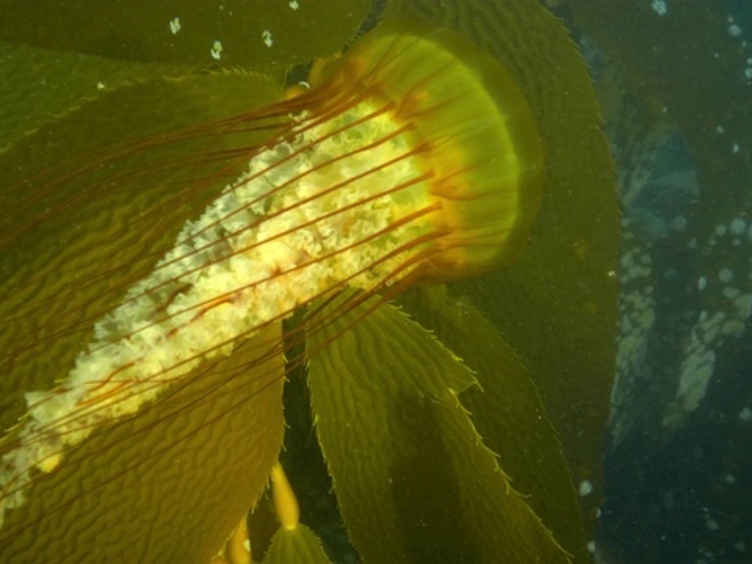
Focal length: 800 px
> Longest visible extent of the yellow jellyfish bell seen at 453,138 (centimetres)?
approx. 14.7 centimeters
